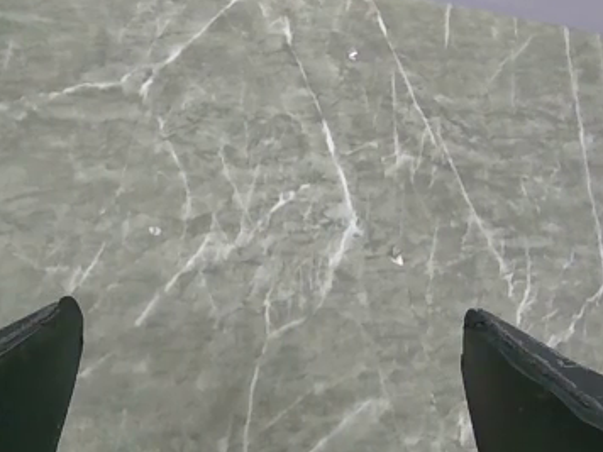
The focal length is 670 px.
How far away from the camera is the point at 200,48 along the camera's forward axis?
0.523 meters

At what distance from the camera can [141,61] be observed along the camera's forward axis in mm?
496

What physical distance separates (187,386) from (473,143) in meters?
0.333

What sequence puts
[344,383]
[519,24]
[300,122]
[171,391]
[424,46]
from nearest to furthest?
1. [171,391]
2. [344,383]
3. [300,122]
4. [424,46]
5. [519,24]

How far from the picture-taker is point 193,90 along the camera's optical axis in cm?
50.0

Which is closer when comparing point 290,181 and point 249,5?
point 290,181

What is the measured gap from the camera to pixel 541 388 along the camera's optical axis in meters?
0.100

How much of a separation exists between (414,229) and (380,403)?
14.3cm

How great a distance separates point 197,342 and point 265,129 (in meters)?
0.180

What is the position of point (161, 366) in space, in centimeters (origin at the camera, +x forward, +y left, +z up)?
(38.9, 8.3, -8.3)

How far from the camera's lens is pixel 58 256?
0.401 meters

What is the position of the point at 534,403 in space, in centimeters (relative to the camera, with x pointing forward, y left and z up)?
(10.3, -3.7, -2.8)

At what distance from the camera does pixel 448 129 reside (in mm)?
576

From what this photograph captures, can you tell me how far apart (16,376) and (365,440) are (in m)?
0.328

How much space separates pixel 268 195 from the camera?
47.7 cm

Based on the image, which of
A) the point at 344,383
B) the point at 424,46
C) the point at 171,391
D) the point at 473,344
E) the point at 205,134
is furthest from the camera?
the point at 424,46

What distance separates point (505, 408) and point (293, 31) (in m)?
0.495

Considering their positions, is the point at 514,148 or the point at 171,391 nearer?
the point at 171,391

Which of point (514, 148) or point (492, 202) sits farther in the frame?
point (514, 148)

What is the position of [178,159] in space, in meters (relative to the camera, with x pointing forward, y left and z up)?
(0.465, 0.086, 0.046)

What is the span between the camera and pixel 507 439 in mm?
116

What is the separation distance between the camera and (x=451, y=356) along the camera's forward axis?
464 mm

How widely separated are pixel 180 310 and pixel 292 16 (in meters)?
0.295
